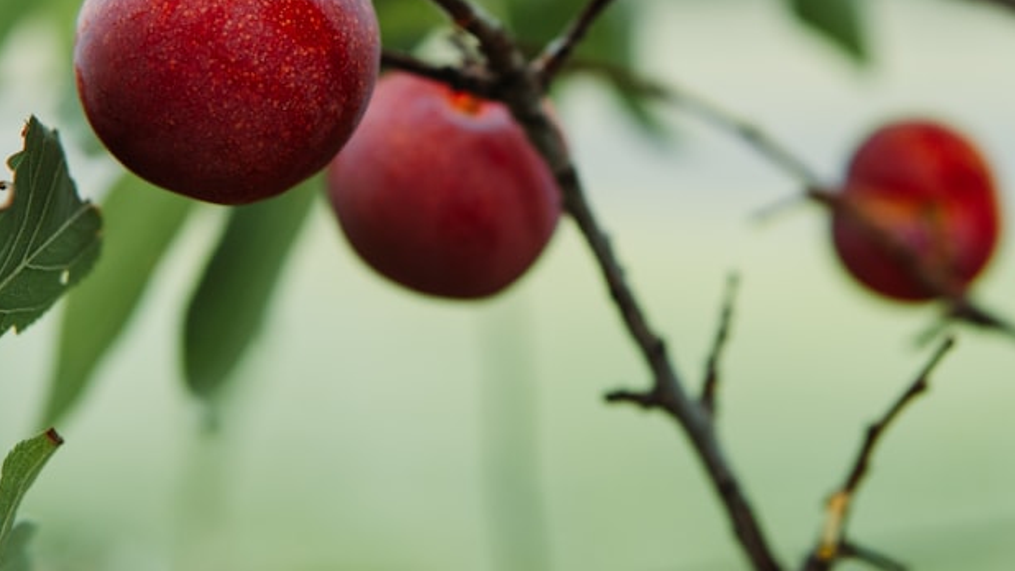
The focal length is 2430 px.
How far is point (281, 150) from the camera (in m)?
0.333
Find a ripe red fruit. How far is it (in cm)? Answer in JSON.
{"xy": [224, 61], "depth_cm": 33.1}
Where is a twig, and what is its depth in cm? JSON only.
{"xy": [854, 479], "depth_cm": 37.0}
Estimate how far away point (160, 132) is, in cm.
33.2
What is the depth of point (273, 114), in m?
0.331
